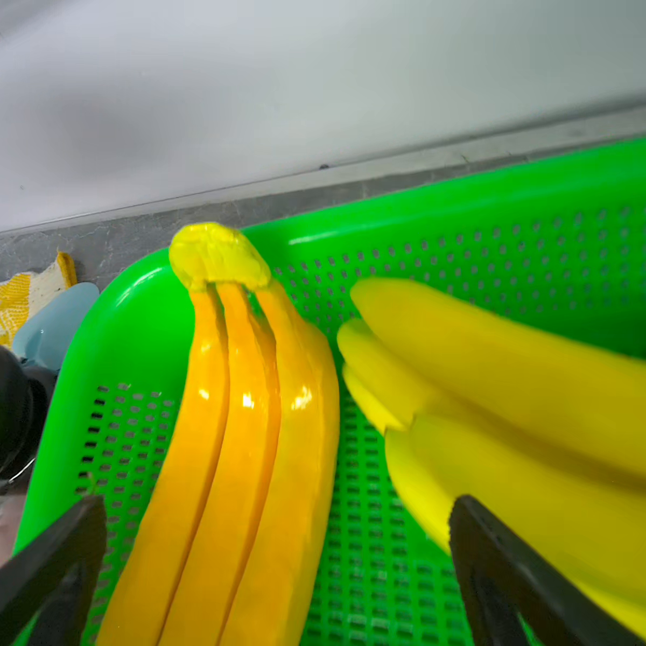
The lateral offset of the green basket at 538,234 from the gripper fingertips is 4.3 in right.
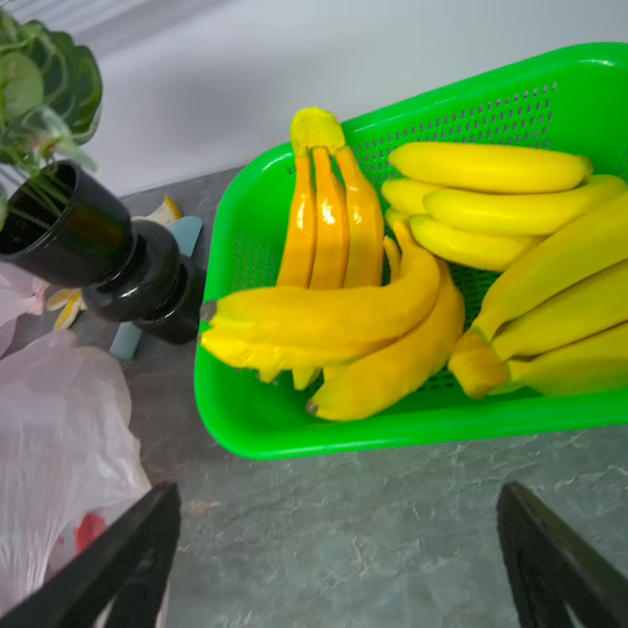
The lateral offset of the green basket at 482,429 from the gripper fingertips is 3.1 in right.
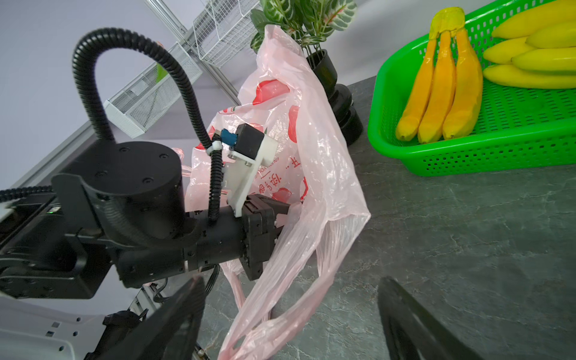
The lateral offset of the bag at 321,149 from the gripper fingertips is 1.0 in right.
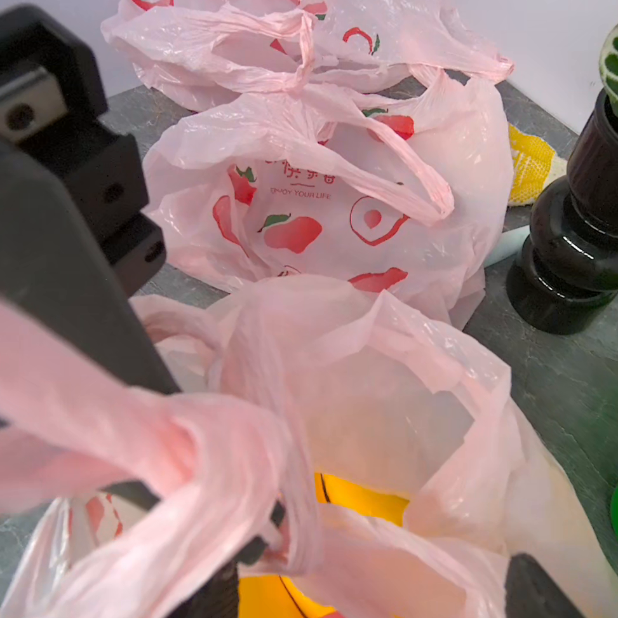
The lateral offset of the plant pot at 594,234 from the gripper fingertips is 6.5 in right.
